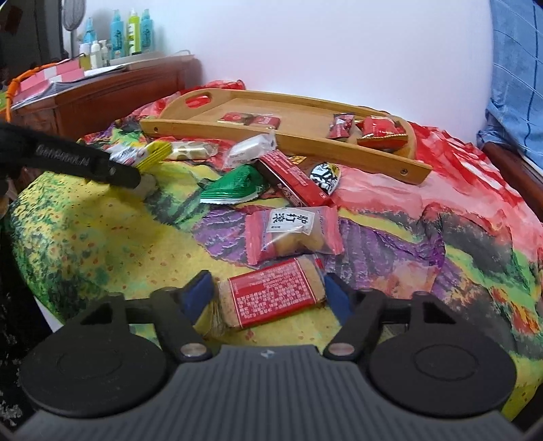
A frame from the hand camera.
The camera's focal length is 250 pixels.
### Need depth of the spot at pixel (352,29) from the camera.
~21.2 in.

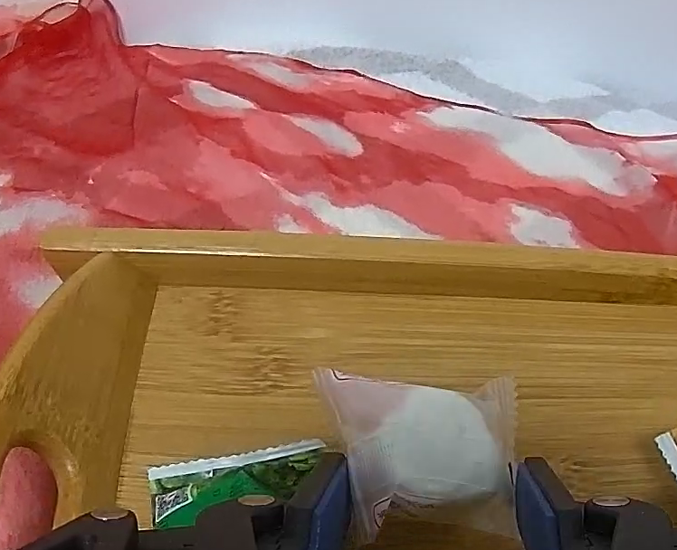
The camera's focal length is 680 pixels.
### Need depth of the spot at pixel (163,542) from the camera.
~3.8 in.

